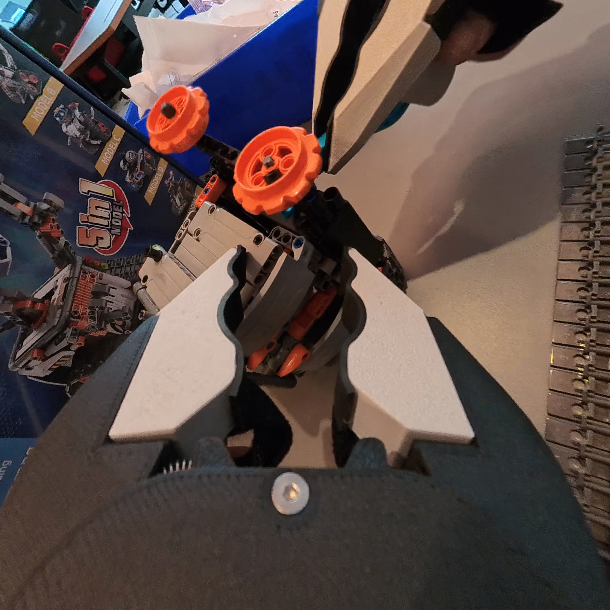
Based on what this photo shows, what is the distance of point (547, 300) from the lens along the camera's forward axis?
0.579 ft

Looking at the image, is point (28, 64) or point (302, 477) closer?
point (302, 477)

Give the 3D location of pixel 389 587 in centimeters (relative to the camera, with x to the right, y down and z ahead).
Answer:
(1.1, 3.7, 4.4)

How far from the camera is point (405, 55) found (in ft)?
0.357

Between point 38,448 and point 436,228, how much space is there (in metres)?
0.234

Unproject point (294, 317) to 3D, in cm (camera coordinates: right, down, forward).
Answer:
(-0.6, 0.5, 16.5)

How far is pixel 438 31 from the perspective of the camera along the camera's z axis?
10.5 cm

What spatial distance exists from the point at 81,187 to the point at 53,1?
3299 mm

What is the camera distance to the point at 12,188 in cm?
19.4

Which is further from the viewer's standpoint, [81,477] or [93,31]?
[93,31]

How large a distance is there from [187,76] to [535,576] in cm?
38.7

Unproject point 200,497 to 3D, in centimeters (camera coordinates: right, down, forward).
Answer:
(-1.7, 3.0, 5.1)

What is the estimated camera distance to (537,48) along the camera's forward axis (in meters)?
0.222

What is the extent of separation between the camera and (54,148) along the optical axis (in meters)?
0.208

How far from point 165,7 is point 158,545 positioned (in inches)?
153.78

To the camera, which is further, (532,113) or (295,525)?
(532,113)

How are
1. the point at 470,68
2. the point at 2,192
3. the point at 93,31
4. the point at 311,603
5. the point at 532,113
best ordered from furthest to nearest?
1. the point at 93,31
2. the point at 470,68
3. the point at 532,113
4. the point at 2,192
5. the point at 311,603

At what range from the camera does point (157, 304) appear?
0.531 feet

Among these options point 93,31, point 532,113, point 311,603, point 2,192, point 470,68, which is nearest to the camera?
point 311,603

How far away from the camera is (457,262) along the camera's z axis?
20.6 cm

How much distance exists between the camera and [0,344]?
20.0cm

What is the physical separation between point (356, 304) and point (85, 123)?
0.267 metres

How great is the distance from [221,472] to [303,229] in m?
0.104
